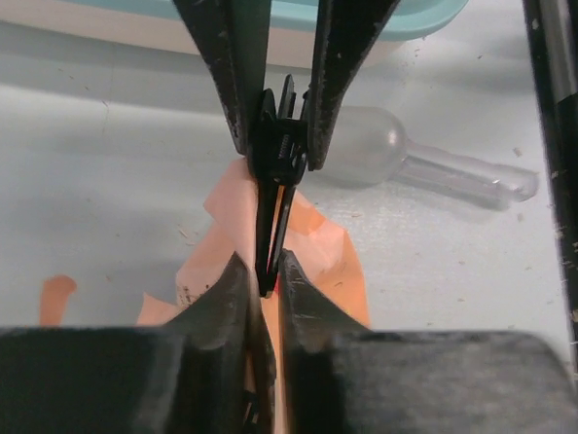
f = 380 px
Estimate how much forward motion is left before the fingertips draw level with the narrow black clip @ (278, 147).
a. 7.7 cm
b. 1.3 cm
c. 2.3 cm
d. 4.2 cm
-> c
